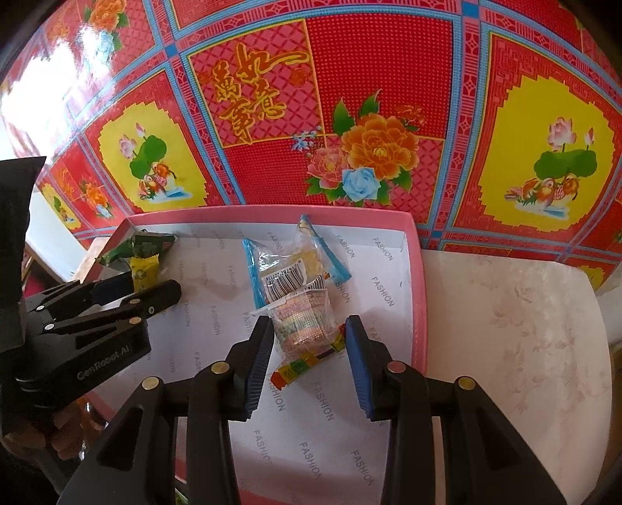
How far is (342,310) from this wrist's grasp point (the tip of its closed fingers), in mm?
20

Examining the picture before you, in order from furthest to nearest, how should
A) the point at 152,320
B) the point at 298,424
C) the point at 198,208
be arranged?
the point at 198,208
the point at 152,320
the point at 298,424

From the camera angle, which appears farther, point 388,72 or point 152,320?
point 152,320

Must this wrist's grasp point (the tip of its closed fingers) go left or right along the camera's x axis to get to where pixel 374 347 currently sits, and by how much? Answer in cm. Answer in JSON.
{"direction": "right", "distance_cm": 2.4}

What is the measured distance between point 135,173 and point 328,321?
0.196m

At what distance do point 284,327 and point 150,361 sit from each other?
111 millimetres

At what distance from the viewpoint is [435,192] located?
4.96 inches

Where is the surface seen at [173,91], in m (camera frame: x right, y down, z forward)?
(-0.081, -0.100, 0.096)

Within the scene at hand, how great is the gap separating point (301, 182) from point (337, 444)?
0.151 metres

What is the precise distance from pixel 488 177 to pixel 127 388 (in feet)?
0.924

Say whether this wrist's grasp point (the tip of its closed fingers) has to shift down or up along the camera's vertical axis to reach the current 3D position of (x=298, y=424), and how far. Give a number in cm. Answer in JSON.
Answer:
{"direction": "down", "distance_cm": 4.8}

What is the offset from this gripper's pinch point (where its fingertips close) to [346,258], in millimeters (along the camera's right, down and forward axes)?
(22, -38, 29)

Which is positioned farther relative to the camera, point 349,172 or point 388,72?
point 349,172

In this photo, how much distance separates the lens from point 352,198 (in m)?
0.146

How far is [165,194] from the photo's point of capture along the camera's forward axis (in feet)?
0.563

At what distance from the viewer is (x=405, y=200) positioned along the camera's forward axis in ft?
0.449

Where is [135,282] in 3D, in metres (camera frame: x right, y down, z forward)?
(-0.138, 0.017, 0.150)

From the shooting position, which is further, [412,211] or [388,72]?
[412,211]

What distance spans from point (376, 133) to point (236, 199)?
108 mm

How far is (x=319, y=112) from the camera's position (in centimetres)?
10.4

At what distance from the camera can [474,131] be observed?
8.7cm

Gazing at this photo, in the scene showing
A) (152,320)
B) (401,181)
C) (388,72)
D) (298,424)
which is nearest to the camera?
(388,72)

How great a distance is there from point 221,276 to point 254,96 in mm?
124

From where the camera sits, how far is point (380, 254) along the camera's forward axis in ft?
0.507

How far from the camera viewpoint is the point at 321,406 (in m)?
0.107

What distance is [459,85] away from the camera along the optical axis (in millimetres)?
71

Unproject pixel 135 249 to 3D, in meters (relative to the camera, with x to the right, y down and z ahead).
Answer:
(-0.147, -0.009, 0.160)
